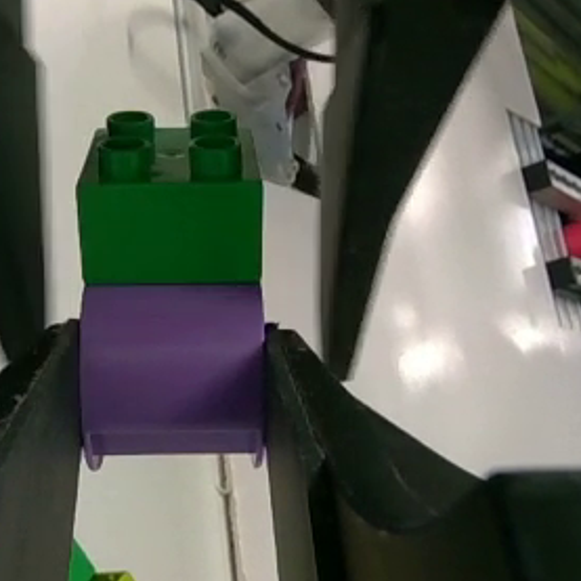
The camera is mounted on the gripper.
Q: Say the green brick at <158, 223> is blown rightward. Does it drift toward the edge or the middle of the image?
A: the middle
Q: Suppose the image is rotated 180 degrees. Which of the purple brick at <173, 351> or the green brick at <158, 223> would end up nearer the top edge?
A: the purple brick
